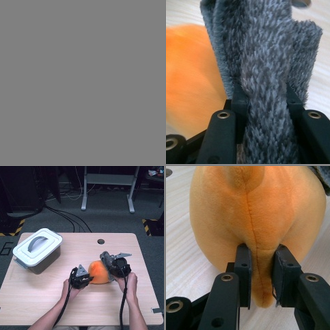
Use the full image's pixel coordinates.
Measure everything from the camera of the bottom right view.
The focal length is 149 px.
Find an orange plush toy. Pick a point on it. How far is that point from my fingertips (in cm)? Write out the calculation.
Where the fingertips would meet: pixel (260, 257), depth ≈ 11.4 cm
Orange plush toy: pixel (257, 214), depth ≈ 7.8 cm
Forward = object depth − fingertip depth = 7.8 − 11.4 = -3.6 cm
Right of the fingertips ≈ -0.5 cm
Down from the fingertips ≈ -2.5 cm
Distance = √(forward² + right² + down²) = √((-3.6)² + (-0.5)² + (-2.5)²) = 4.4 cm
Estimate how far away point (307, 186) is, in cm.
9.4
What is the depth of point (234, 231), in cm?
8.7
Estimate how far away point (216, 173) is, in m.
0.075
